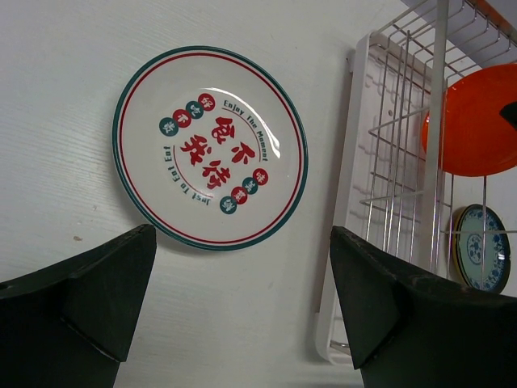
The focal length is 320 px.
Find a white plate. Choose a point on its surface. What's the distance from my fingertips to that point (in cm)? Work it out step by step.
Where the fingertips would meet: pixel (240, 232), depth ≈ 14.9 cm
White plate: pixel (211, 147), depth ≈ 31.9 cm
Ahead = object depth - fingertip depth = 31.9 - 14.9 = 17.0 cm
Right of the fingertips ≈ -3.6 cm
Down from the fingertips ≈ -6.7 cm
Distance = sqrt(ahead^2 + right^2 + down^2) = sqrt(17.0^2 + (-3.6)^2 + (-6.7)^2) = 18.6 cm
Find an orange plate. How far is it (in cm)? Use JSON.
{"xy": [480, 145], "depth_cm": 39.4}
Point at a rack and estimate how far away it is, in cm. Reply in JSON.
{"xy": [396, 185], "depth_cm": 44.9}
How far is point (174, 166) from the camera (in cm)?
30.0
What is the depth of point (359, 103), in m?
0.41
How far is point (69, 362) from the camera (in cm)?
8.2
